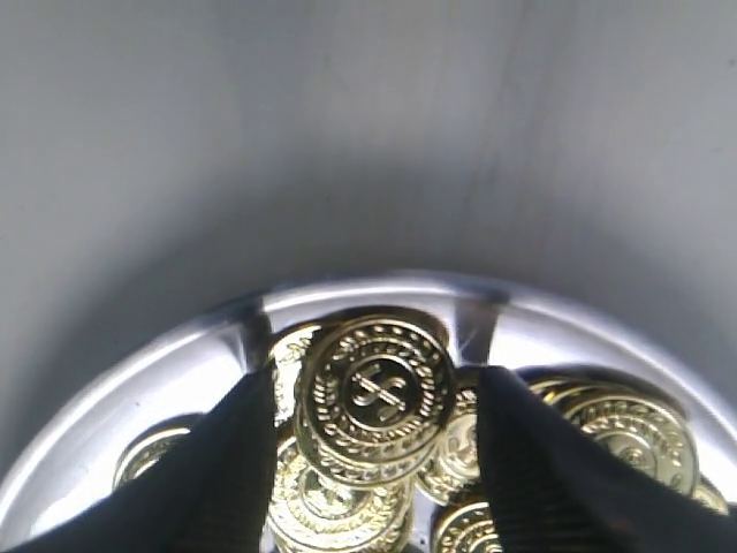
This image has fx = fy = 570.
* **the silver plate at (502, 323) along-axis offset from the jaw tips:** 1.2 centimetres
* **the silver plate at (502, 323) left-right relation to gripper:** right
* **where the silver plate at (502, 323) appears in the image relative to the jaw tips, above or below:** above
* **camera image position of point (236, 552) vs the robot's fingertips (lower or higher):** lower
